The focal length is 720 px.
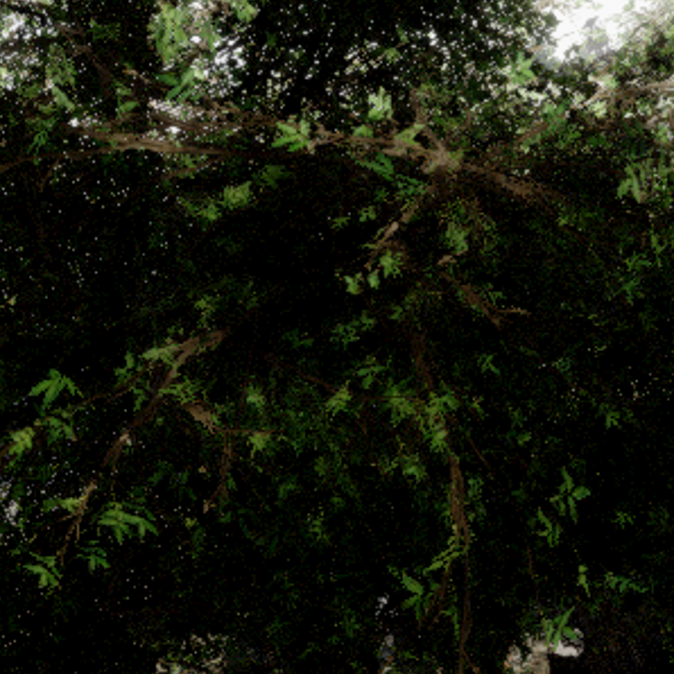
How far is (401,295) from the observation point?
5.28 ft

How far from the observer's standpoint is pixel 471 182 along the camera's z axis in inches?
68.6

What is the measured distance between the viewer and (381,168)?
130 centimetres

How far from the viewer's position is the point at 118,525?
1473mm

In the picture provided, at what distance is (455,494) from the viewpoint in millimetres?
1222

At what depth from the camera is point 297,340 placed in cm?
143
